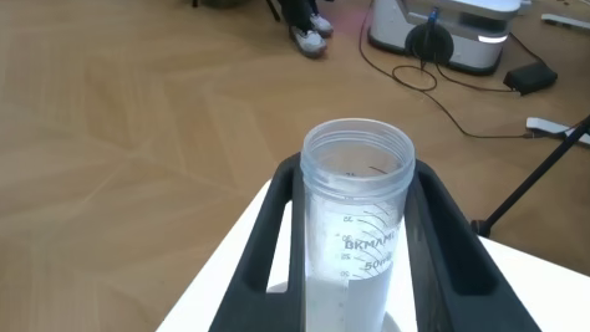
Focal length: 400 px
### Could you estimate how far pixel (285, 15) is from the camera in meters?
1.74

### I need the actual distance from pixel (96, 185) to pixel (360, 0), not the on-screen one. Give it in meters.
1.59

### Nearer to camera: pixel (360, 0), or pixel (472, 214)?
pixel (472, 214)

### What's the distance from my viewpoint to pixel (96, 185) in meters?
1.23

